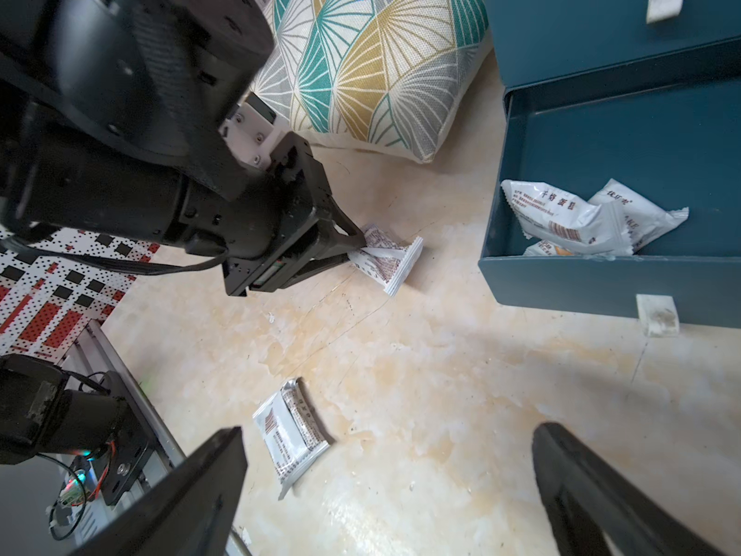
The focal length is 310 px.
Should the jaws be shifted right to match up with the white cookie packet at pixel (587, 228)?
yes
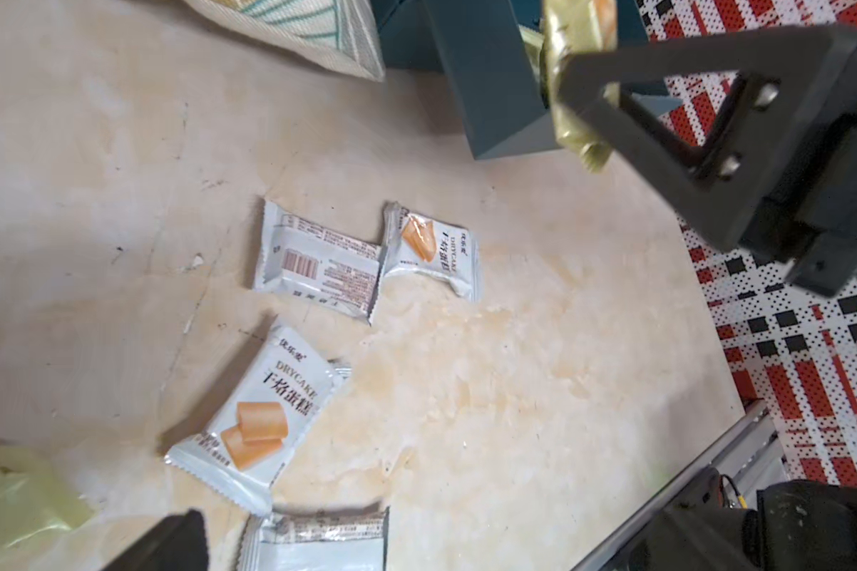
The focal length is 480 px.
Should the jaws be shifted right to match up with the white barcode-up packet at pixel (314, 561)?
no
